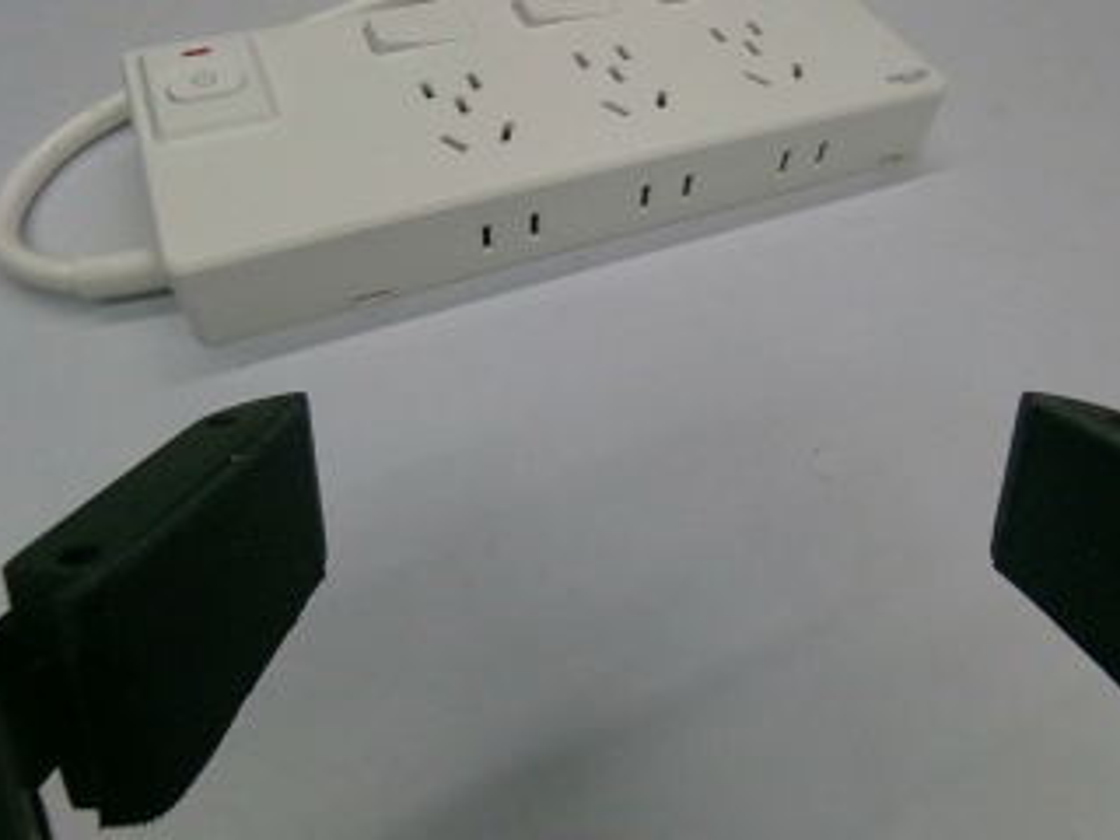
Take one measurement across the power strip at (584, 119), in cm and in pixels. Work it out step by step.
Actual size ≈ 20.8 cm
Edges: (155, 201), (919, 56)
Size in pixels = √((919 - 155)² + (201 - 56)²) = 778 px
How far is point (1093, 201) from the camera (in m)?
0.229
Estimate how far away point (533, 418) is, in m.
0.172
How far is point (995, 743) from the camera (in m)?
0.140
